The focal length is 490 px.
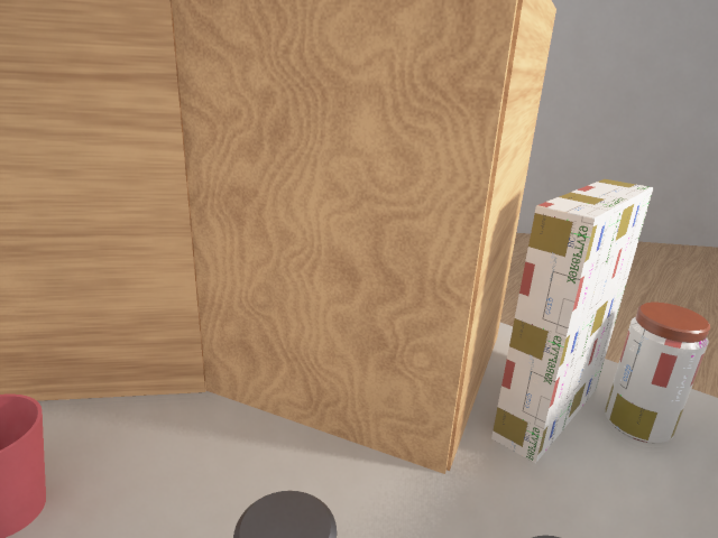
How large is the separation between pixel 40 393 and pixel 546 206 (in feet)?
2.005

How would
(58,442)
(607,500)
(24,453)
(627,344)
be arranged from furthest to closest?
(627,344)
(58,442)
(607,500)
(24,453)

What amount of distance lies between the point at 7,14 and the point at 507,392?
2.003ft

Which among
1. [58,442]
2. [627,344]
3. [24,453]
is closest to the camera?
[24,453]

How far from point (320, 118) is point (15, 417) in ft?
1.310

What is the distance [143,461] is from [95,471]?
0.045 m

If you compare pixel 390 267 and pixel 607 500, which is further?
pixel 607 500

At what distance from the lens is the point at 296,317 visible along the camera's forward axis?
0.533m

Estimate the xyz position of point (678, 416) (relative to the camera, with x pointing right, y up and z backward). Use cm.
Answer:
(36.6, -16.9, -56.7)

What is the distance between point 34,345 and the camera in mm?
570

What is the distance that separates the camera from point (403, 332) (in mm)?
485

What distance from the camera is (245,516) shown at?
0.324 metres

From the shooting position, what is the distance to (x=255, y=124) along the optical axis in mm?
472

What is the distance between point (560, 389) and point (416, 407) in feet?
0.513

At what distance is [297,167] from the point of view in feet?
1.540

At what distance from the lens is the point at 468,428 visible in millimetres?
592

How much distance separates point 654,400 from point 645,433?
0.150 feet

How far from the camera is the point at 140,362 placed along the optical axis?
598mm

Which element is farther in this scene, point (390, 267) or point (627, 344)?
point (627, 344)

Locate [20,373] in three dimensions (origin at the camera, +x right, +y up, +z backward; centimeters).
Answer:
(-39.7, -12.3, -58.1)

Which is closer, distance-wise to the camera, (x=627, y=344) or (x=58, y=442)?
(x=58, y=442)

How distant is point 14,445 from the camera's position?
403 mm

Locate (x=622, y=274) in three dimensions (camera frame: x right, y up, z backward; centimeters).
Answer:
(30.9, -0.6, -58.1)
